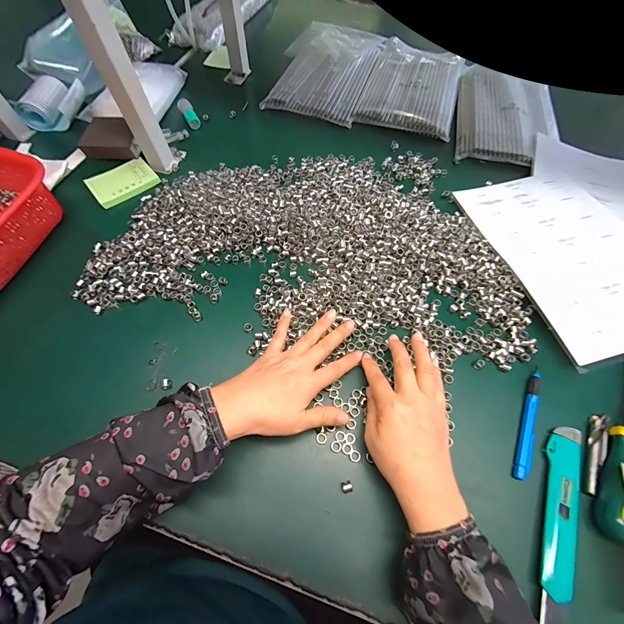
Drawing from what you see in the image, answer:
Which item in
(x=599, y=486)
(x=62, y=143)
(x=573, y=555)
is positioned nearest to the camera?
(x=573, y=555)

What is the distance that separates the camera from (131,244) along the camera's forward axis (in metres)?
0.413

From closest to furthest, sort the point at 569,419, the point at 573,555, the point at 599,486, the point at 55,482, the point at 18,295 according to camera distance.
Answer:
the point at 55,482 < the point at 573,555 < the point at 599,486 < the point at 569,419 < the point at 18,295

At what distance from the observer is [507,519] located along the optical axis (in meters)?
0.292

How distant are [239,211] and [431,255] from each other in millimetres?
277

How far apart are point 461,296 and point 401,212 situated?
15.1 centimetres

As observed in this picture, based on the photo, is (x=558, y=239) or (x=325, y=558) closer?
(x=325, y=558)

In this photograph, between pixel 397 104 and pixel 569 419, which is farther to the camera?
pixel 397 104

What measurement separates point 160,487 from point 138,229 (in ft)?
1.157

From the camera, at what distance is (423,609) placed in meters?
0.206

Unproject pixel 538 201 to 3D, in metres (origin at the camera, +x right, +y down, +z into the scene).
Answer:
(0.353, -0.172, 0.462)

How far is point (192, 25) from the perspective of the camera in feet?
2.204

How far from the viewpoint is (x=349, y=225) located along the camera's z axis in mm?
417

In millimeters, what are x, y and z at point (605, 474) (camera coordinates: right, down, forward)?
(284, 157, 287)

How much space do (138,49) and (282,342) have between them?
794 millimetres

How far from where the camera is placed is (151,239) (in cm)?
41.9

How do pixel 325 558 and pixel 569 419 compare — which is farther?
pixel 569 419

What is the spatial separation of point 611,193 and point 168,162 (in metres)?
0.730

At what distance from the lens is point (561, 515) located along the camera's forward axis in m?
0.269

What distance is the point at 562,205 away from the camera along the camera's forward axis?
0.458m

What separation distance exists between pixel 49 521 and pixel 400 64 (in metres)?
0.907

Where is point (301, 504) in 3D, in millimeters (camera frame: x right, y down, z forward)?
(-10, 182, 281)

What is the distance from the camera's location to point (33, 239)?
40.9 centimetres
